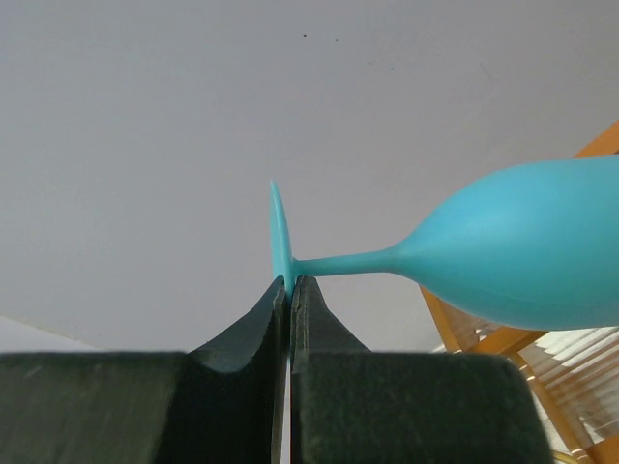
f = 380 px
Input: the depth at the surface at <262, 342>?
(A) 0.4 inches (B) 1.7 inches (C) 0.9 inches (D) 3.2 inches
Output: D
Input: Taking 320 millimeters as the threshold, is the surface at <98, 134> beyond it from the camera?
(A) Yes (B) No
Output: A
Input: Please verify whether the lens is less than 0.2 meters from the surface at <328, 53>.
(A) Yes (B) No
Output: B
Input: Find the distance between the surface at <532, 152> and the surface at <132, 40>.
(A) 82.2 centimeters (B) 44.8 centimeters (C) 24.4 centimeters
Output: B
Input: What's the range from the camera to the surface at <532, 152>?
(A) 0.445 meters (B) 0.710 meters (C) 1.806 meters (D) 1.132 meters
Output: A
